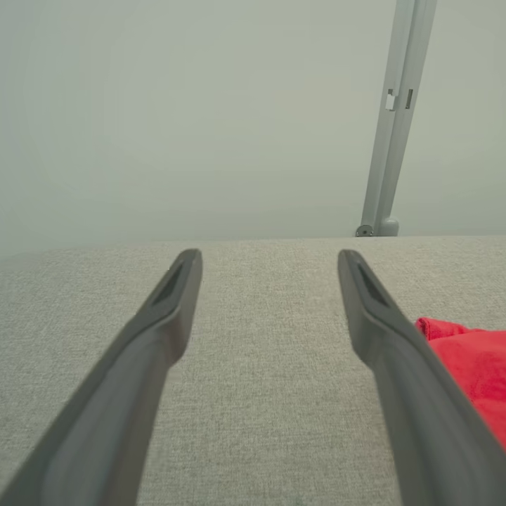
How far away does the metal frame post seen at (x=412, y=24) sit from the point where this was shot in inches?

~22.0 inches

